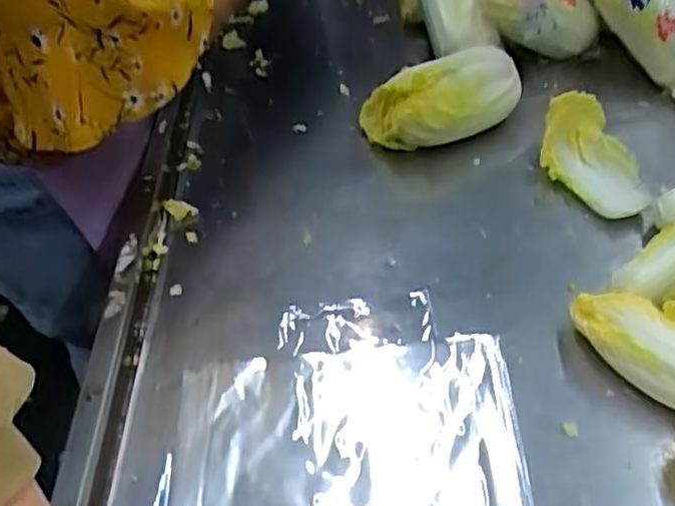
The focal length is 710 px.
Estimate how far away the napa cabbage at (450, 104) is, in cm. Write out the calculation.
Opposite edges: (360, 128), (520, 77)
Physical size ~ 16.8 cm
Size in pixels = sqrt((520 - 360)**2 + (128 - 77)**2) = 168 px
Distance from the camera = focal length * physical size / size in pixels = 710 * 16.8 / 168 = 71.0 cm
